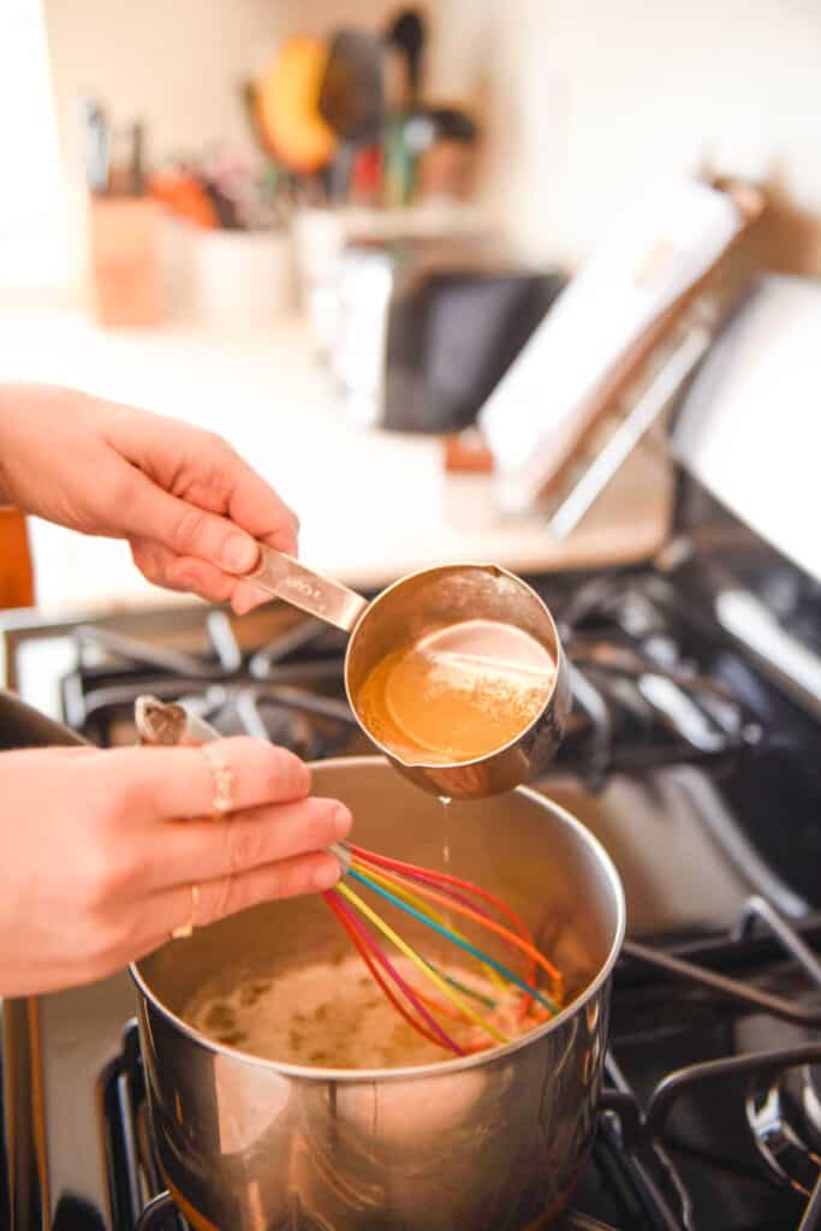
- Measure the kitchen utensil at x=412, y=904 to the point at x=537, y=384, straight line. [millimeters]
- approx 531 millimeters
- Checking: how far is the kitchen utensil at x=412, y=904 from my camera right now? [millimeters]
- 786 millimeters or so.
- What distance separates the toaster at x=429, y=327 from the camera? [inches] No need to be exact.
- That's 53 inches.
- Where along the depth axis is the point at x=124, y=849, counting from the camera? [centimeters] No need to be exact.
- Depth: 62 centimeters.
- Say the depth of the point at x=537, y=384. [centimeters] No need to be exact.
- Around 123 centimeters.
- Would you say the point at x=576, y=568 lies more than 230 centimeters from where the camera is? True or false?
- False.
